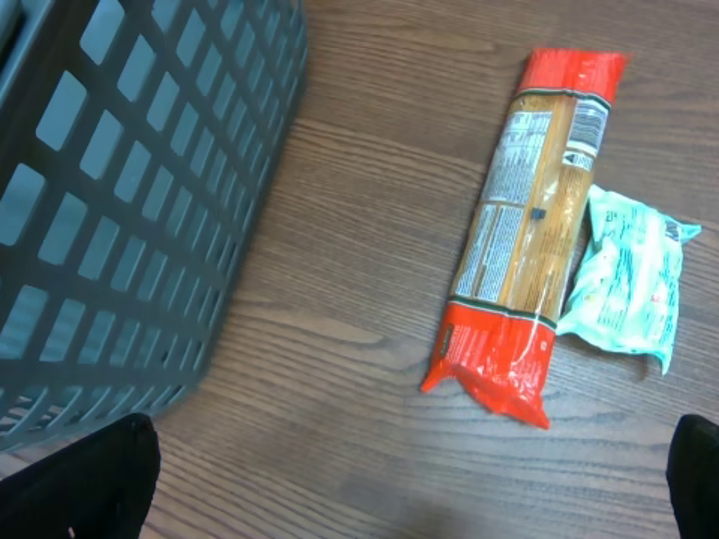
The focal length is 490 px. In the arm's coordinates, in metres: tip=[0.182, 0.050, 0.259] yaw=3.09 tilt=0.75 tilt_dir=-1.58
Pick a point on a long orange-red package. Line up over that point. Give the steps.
Long orange-red package: at (501, 316)
Spot straight below the gripper: (418, 426)
Gap right in the picture ≈ 0.057 m
Gap up in the picture ≈ 0.072 m
Picture right, in the arm's axes = (cos(yaw), sin(yaw)) = (cos(3.09), sin(3.09)) = (-0.999, 0.052)
Picture up, in the arm's axes = (-sin(yaw), cos(yaw)) = (-0.052, -0.999)
Move = gap right × picture right + gap up × picture up = 0.057 × (-0.999, 0.052) + 0.072 × (-0.052, -0.999) = (-0.061, -0.069) m
Target = tip + move = (0.182, 0.050) + (-0.061, -0.069) = (0.121, -0.019) m
Length of the move = √((-0.061)² + (-0.069)²) = 0.092 m
Lined up before moving (within 0.02 m)? 0.092 ≥ 0.02, so no
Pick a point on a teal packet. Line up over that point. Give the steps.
Teal packet: at (620, 313)
Spot straight below the gripper: (418, 426)
Gap right in the picture ≈ 0.140 m
Gap up in the picture ≈ 0.075 m
Picture right, in the arm's axes = (cos(yaw), sin(yaw)) = (cos(3.09), sin(3.09)) = (-0.999, 0.052)
Picture up, in the arm's axes = (-sin(yaw), cos(yaw)) = (-0.052, -0.999)
Move = gap right × picture right + gap up × picture up = 0.140 × (-0.999, 0.052) + 0.075 × (-0.052, -0.999) = (-0.144, -0.068) m
Target = tip + move = (0.182, 0.050) + (-0.144, -0.068) = (0.038, -0.018) m
Length of the move = √((-0.144)² + (-0.068)²) = 0.159 m
Lined up before moving (within 0.02 m)? 0.159 ≥ 0.02, so no
